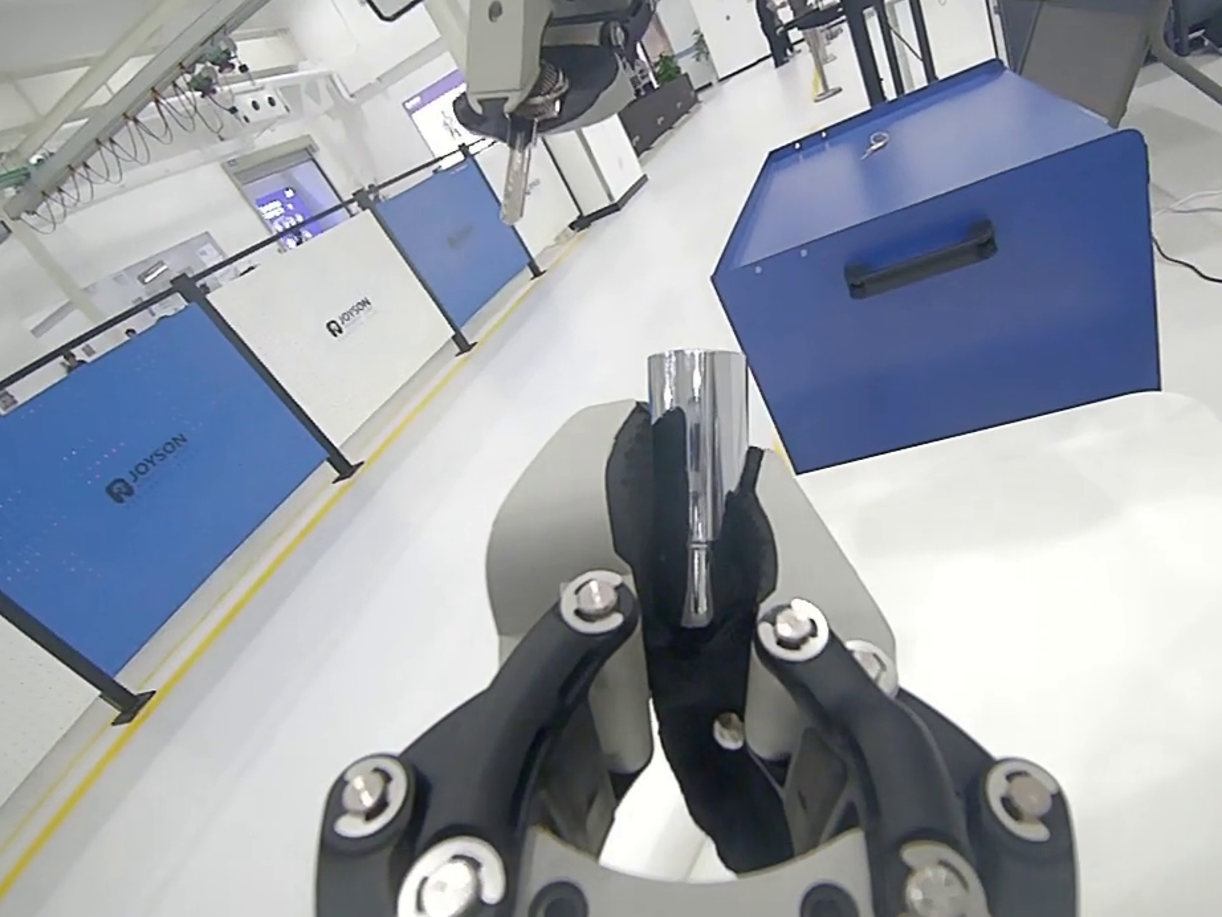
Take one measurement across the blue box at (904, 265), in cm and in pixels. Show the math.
Physical size ~ 40.7 cm
Edge pixels: (725, 308), (1148, 208)
Apparent size = sqrt((1148 - 725)**2 + (308 - 208)**2) = 435 px
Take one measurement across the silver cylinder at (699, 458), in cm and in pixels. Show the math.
Physical size ~ 5.1 cm
Edge pixels: (697, 350), (703, 625)
Apparent size = sqrt((703 - 697)**2 + (625 - 350)**2) = 275 px
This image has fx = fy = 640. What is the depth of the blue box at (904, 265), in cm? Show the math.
Distance from the camera = focal length * physical size / apparent size = 640 * 40.7 / 435 = 59.9 cm
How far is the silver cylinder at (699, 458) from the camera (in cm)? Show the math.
Distance from the camera = focal length * physical size / apparent size = 640 * 5.1 / 275 = 11.9 cm
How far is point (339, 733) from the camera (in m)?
1.645
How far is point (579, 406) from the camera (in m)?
2.748
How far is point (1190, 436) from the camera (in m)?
0.512
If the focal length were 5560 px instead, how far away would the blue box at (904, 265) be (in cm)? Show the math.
Distance from the camera = focal length * physical size / apparent size = 5560 * 40.7 / 435 = 520.2 cm
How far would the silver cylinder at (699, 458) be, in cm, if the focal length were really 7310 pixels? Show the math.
Distance from the camera = focal length * physical size / apparent size = 7310 * 5.1 / 275 = 135.6 cm
